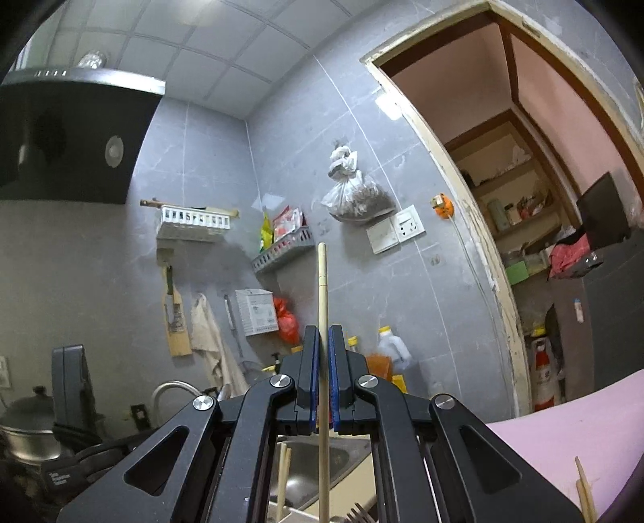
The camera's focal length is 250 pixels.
[INFO] the spot at (275, 125) depth (from camera) (meters): 1.09
[INFO] depth at the spot at (479, 171) (meters): 1.58
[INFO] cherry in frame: 0
